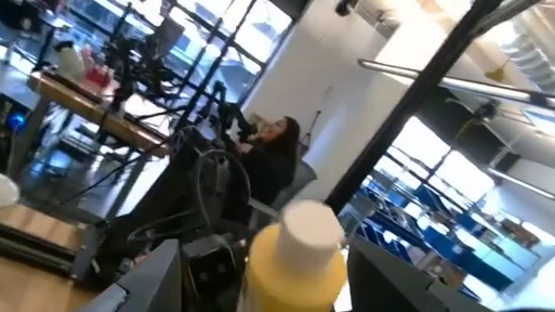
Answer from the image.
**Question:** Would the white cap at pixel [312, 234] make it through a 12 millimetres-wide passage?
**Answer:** no

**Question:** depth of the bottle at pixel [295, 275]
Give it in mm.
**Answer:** 153 millimetres

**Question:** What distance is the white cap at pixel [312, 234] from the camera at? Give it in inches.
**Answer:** 5.6 inches

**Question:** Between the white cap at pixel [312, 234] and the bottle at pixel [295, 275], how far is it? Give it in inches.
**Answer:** 0.9 inches

